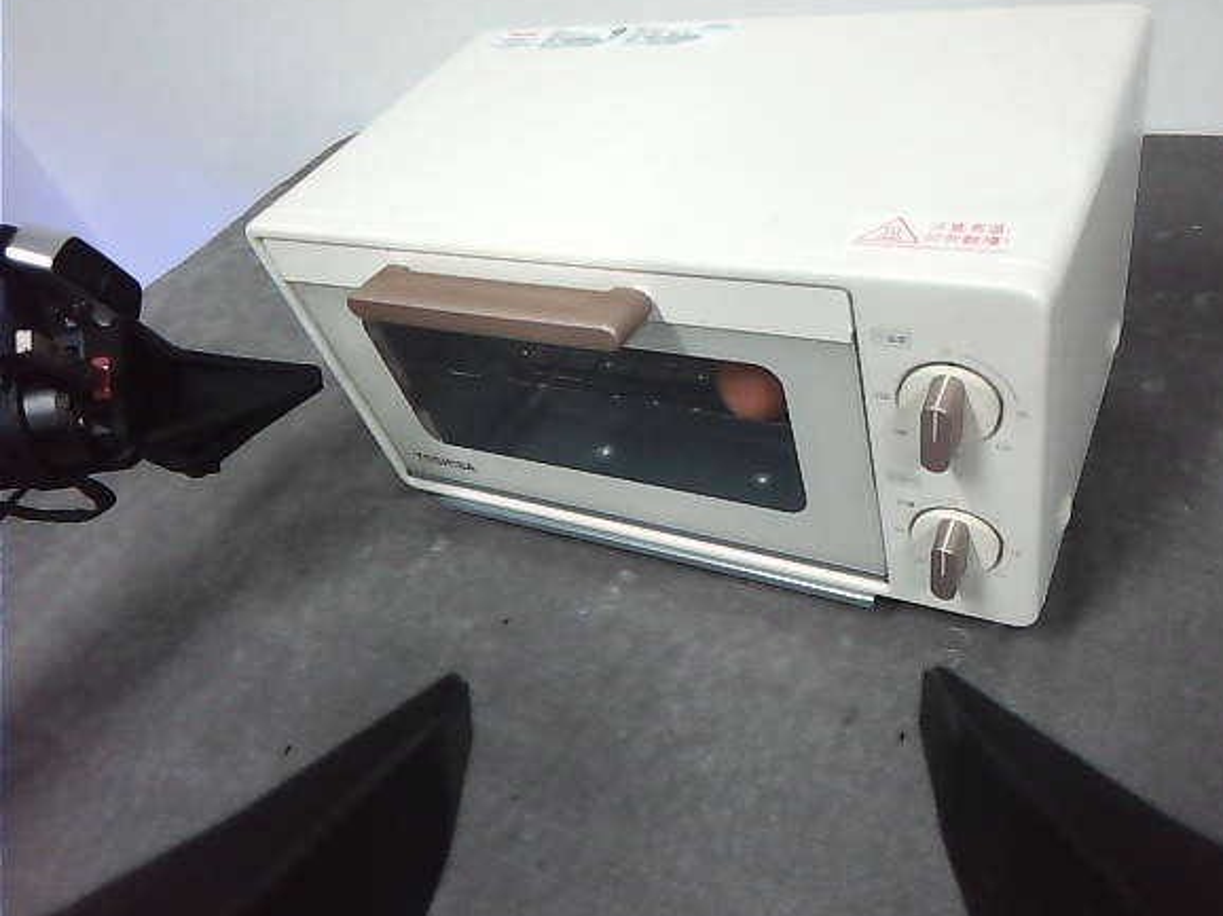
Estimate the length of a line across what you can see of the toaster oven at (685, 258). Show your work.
True size ≈ 27.2 cm
Endpoints: (651, 550), (714, 21)
Size in the image = √((714 − 651)² + (550 − 21)²) = 533 px
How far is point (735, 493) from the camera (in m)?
0.44
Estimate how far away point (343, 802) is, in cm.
8.8
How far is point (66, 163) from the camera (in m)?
1.17
